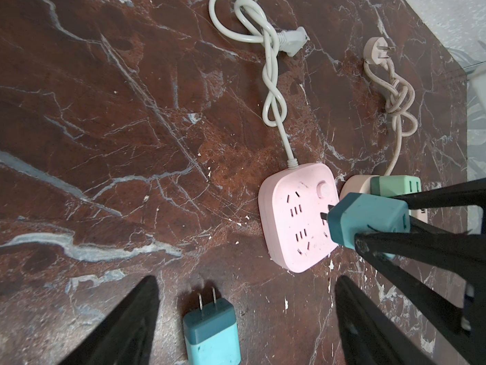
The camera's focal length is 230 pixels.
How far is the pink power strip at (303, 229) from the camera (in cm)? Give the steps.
True size ≈ 9.9 cm
Endpoints: (290, 169), (312, 265)
Size in the image = √((312 - 290)² + (265 - 169)²) = 98 px
Depth = focal length · true size / size in the image = 230 · 9.9 / 98 = 23.2 cm
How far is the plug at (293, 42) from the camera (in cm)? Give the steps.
True size ≈ 3.6 cm
Endpoints: (279, 46), (309, 38)
Size in the image = √((309 - 279)² + (46 - 38)²) = 31 px
Depth = focal length · true size / size in the image = 230 · 3.6 / 31 = 26.7 cm
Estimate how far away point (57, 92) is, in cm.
16.7
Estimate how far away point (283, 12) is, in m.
0.290
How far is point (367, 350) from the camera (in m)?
0.072
